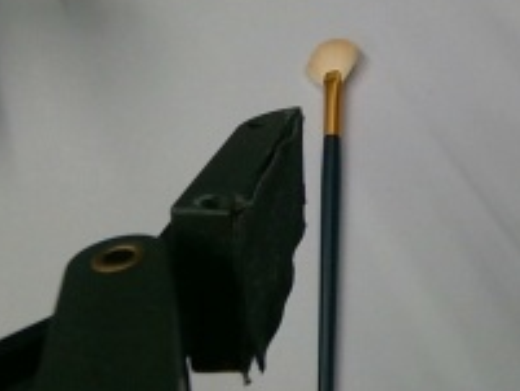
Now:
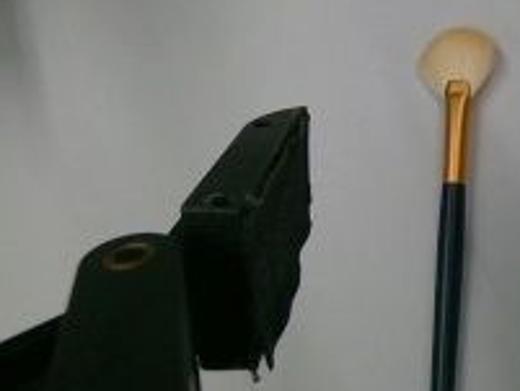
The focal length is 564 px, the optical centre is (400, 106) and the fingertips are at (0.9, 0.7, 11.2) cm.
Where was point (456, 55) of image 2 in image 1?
[330, 55]
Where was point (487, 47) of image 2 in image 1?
[352, 49]
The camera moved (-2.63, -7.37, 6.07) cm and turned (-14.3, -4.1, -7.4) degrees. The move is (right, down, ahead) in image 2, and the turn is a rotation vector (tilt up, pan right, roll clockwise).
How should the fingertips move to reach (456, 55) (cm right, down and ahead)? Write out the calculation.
Same point in image 1: (330, 55)
Lens distortion: small
With the camera's turn undone = (330, 55) rotated by (14.3, 4.1, 7.4) degrees = (385, -99)
Shift in y = -99 - 55 = -154 px
Pixels from centre = -99 - 106 = -205 px
Depth = (focal length * move down - pixels from centre * move ahead) / shift = (564 * (-7.37) - (-205) * 6.07) / (-154) = (-4156.68 - (-1244.35)) / (-154) = -2912.33 / (-154) = 18.9 cm
Right of the camera = (x - centre x) * depth / focal length = (456 - 400) * 18.9 / 564 = 1.9 cm
Down from the camera = (y - centre y) * depth / focal length = (55 - 106) * 18.9 / 564 = -1.7 cm
Offset = (right, down, depth) - fingertips = (1.9, -1.7, 18.9) - (0.9, 0.7, 11.2) = (1.0, -2.4, 7.7) cm
Between the fingers? no
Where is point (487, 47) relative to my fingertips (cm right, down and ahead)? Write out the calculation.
Same point in image 1: (352, 49)
Lens distortion: small
With the camera's turn undone = (352, 49) rotated by (14.3, 4.1, 7.4) degrees = (409, -103)
Shift in y = -103 - 47 = -150 px
Pixels from centre = -103 - 106 = -209 px
Depth = (focal length * move down - pixels from centre * move ahead) / shift = (564 * (-7.37) - (-209) * 6.07) / (-150) = (-4156.68 - (-1268.63)) / (-150) = -2888.05 / (-150) = 19.3 cm
Right of the camera = (x - centre x) * depth / focal length = (487 - 400) * 19.3 / 564 = 3.0 cm
Down from the camera = (y - centre y) * depth / focal length = (47 - 106) * 19.3 / 564 = -2.0 cm
Offset = (right, down, depth) - fingertips = (3.0, -2.0, 19.3) - (0.9, 0.7, 11.2) = (2.1, -2.7, 8.1) cm
Between the fingers? no
